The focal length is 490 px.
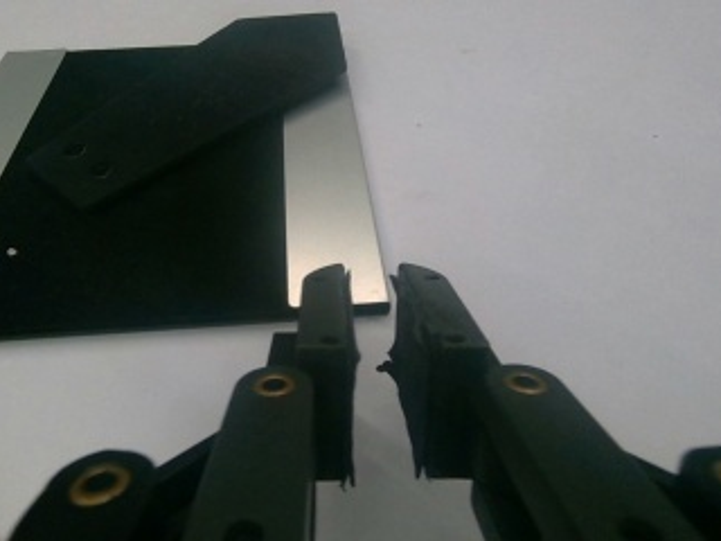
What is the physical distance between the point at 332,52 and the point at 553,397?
7.54 inches

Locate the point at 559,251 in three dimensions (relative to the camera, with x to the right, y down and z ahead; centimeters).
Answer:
(6.6, -0.6, 16.7)

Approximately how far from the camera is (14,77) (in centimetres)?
21.5

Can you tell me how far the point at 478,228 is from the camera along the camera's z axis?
17.2 cm

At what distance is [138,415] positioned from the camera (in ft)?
0.406

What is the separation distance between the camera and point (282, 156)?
188 mm

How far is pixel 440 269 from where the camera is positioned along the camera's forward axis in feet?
0.524

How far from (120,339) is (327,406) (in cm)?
8.9

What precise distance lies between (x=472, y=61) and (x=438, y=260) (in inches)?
5.01

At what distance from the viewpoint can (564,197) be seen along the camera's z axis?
184 mm

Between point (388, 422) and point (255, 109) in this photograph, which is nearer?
point (388, 422)

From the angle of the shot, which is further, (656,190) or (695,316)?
(656,190)

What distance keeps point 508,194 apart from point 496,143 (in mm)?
31

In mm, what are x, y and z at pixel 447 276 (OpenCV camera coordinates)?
(27, 2, 158)

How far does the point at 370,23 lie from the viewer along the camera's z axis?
10.20 inches

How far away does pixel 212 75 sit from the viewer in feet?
0.672

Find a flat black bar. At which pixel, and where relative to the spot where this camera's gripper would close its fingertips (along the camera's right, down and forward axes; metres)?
(181,107), offset (-0.074, -0.073, 0.081)

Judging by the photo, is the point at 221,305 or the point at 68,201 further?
the point at 68,201

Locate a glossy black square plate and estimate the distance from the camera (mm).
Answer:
(134,251), 155 mm
